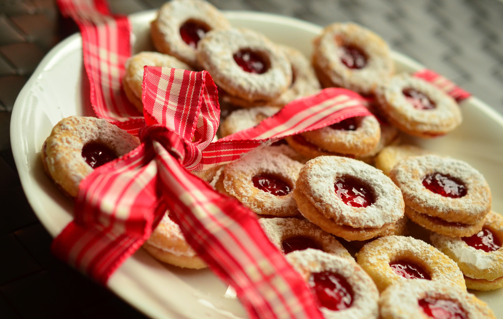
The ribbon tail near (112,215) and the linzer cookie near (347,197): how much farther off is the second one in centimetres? 5.1 centimetres.
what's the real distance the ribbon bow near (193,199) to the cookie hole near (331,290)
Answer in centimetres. 6.3 centimetres.
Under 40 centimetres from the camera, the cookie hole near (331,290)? Yes.
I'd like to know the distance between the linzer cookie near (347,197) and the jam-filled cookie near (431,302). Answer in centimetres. 5.7 centimetres.
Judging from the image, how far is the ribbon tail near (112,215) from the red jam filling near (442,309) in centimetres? 12.9 centimetres.
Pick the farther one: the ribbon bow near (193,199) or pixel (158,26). Pixel (158,26).
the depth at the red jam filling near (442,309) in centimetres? 23.8 centimetres.
